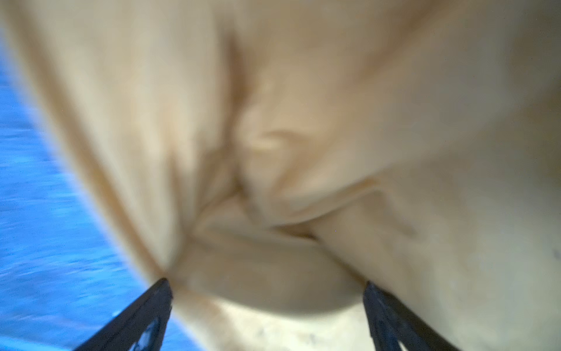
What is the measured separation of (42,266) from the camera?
4.66 inches

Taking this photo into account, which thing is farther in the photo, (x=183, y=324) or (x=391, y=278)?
(x=183, y=324)

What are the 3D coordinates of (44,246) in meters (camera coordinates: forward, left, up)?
(0.114, 0.132, -0.039)

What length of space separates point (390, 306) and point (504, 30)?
0.11 meters

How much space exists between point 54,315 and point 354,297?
19.0 cm

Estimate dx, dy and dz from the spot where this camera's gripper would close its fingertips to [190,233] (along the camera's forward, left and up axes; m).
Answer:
(0.008, 0.043, 0.022)

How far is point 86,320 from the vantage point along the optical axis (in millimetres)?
129

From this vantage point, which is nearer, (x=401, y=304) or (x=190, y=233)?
(x=401, y=304)

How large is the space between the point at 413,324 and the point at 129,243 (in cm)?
13.5

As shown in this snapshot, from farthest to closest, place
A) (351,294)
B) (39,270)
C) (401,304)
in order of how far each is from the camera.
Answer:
(39,270)
(351,294)
(401,304)

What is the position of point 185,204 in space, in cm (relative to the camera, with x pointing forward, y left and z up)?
(9.8, 4.3, -1.4)

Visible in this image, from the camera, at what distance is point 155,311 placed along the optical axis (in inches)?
3.23

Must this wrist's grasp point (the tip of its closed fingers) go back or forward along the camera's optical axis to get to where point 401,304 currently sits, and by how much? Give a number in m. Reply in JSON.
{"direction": "back", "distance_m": 0.021}

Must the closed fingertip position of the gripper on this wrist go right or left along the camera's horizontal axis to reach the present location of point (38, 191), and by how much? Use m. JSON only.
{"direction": "left", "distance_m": 0.124}

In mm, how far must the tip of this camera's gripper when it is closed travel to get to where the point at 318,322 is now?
37

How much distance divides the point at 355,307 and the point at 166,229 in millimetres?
107

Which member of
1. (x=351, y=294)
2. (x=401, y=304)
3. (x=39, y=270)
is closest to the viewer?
(x=401, y=304)

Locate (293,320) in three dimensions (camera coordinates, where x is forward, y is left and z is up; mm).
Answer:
(105, -11, -72)

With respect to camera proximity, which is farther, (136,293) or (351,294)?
(136,293)

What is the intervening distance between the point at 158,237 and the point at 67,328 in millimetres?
105

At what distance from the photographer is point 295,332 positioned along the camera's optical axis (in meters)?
0.11

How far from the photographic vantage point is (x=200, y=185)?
0.10 meters

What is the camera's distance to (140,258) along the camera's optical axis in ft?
0.36

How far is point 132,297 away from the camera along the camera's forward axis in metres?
0.12

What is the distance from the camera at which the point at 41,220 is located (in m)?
0.11

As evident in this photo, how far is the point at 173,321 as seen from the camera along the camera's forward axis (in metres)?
0.12
